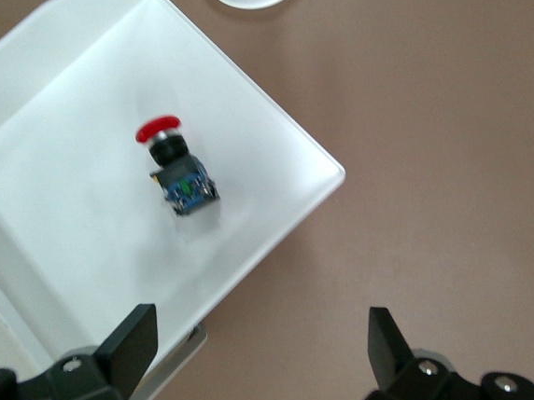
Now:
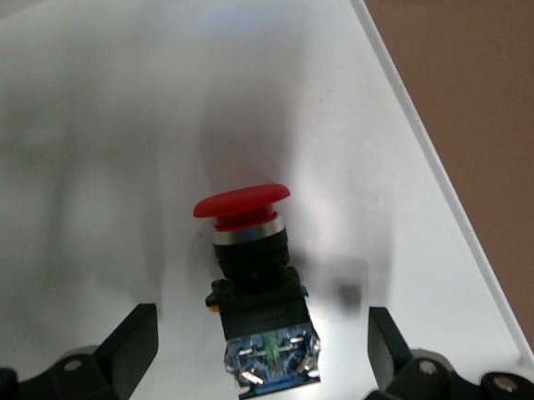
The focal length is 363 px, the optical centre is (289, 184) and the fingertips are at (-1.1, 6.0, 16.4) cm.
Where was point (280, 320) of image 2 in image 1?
[185, 172]
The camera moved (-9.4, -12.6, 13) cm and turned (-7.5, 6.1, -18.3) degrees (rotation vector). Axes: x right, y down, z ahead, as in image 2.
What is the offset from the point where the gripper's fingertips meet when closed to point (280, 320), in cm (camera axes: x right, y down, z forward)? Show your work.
Same point in image 1: (185, 172)
Lens distortion: small
Without the rotation = (185, 172) rotated by (7.5, -6.1, 18.3) degrees = (157, 83)
Shift in y = 83 − 320 = -237 px
Pixels from centre = 83 − 184 = -101 px
Depth = (focal length × move down − pixels from centre × move ahead) ÷ shift = (363 × (-12.6) − (-101) × 13) ÷ (-237) = (-4573.8 − (-1313)) ÷ (-237) = -3260.8 ÷ (-237) = 13.8 cm
Right of the camera = (x − centre x) × depth ÷ focal length = (280 − 289) × 13.8 ÷ 363 = -0.3 cm
Down from the camera = (y − centre y) × depth ÷ focal length = (320 − 184) × 13.8 ÷ 363 = 5.2 cm
From the fingertips = (right, down, depth) − fingertips = (-0.3, 5.2, 13.8) − (-1.1, 6.0, 16.4) = (0.8, -0.8, -2.6) cm
Between the fingers? maybe
